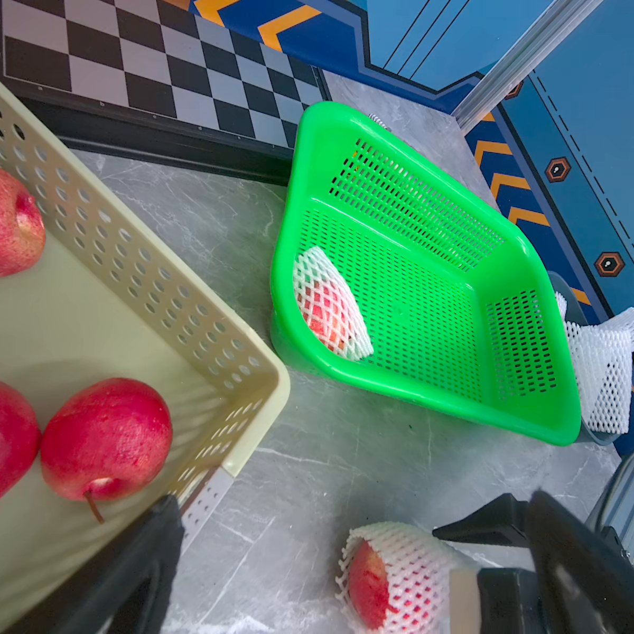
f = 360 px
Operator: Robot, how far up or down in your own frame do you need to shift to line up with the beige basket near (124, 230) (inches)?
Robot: Measured in the wrist cam image, the beige basket near (124, 230)'s vertical distance from the end effector's aim line is 1.3 inches up.
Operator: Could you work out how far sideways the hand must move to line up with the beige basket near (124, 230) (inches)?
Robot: The left-right offset of the beige basket near (124, 230) with respect to the end effector is 5.3 inches to the left.
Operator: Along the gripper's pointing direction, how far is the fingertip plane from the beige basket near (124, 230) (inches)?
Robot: Counting only the direction the gripper points, the beige basket near (124, 230) is ahead of the jaw tips by 5.6 inches.
